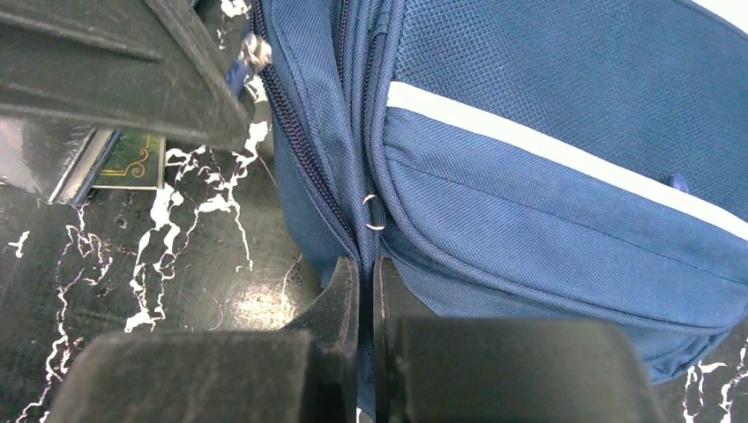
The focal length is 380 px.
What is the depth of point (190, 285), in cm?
24.1
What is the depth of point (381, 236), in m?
0.139
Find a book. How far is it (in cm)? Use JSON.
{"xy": [133, 167], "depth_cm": 22.5}
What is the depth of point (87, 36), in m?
0.097
